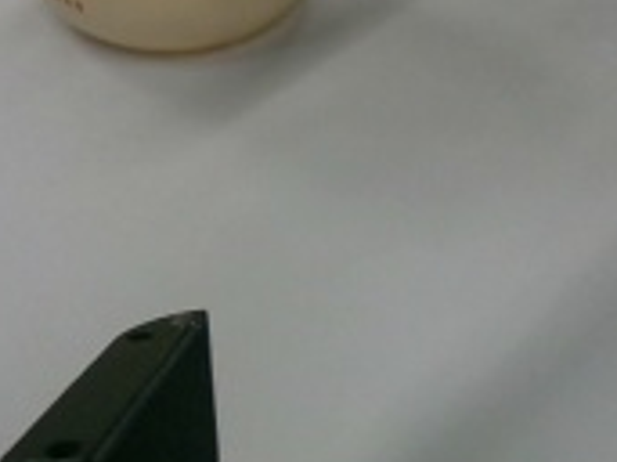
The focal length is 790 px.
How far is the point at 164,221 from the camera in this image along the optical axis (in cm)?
24.7

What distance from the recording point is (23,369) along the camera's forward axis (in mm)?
213

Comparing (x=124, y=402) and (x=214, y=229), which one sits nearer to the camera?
(x=124, y=402)

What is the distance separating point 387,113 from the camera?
0.913 feet

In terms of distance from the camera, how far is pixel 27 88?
0.29 metres

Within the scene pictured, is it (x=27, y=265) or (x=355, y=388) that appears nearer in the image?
(x=355, y=388)

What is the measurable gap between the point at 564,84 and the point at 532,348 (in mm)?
120

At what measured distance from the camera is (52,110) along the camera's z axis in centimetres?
28.2

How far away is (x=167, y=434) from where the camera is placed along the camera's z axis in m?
0.09

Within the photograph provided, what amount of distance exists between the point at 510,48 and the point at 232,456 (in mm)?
192

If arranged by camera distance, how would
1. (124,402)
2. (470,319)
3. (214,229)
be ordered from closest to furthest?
(124,402), (470,319), (214,229)

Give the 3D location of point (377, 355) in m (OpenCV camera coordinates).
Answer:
(0.019, 0.034, 0.213)

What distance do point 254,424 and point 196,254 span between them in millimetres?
60

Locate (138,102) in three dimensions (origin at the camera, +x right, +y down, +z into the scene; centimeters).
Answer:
(-5.7, -4.3, 28.3)

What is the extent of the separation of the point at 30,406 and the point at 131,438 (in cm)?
14.2

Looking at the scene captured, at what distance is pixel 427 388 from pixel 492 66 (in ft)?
0.47

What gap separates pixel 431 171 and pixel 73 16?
0.14 m

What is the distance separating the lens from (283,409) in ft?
0.66

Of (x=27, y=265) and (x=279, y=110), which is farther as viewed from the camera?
(x=279, y=110)

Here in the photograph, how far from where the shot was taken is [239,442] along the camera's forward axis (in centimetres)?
19.7

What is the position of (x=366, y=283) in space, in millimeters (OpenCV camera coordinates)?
(17, 16, 229)

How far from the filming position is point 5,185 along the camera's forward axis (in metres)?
0.26

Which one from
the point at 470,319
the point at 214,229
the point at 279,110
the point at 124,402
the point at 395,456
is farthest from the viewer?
the point at 279,110
